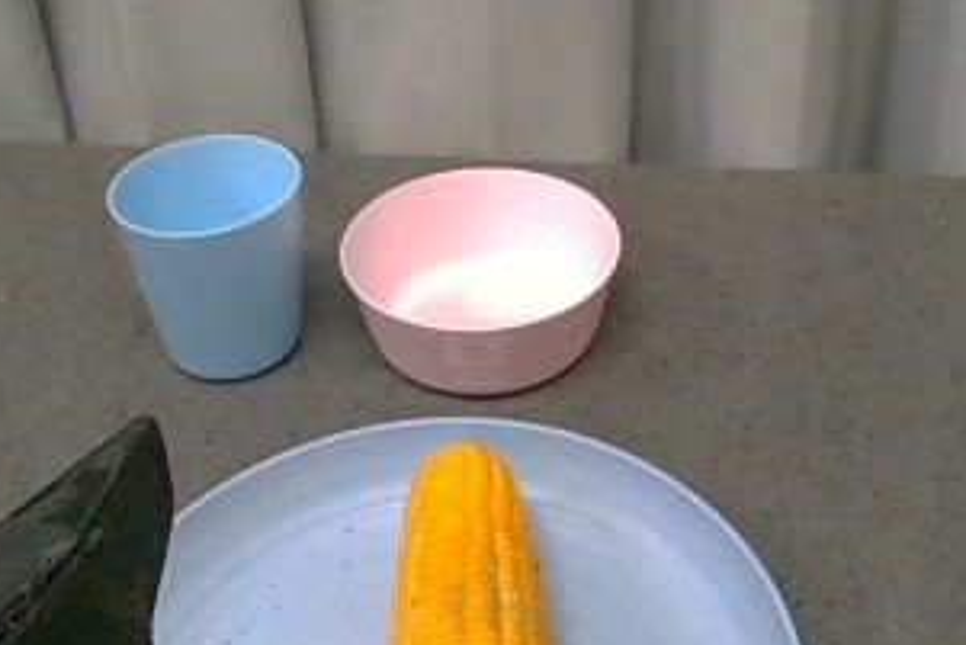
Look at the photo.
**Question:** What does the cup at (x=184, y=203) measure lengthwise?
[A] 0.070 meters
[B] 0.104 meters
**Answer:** B

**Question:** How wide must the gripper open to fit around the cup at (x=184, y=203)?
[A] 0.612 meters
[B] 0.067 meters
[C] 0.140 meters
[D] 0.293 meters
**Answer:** B

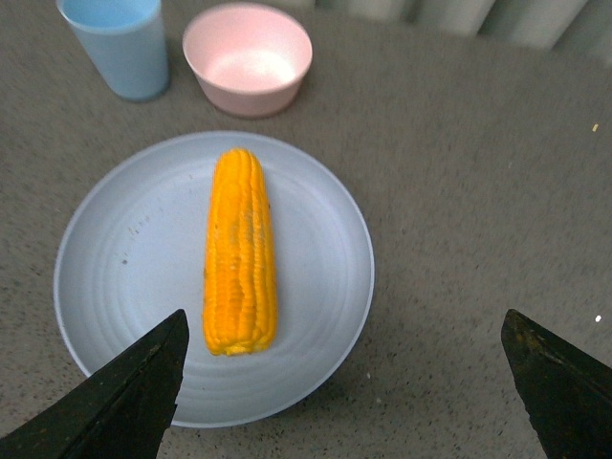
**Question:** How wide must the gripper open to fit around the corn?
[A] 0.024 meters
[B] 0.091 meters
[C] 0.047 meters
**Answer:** C

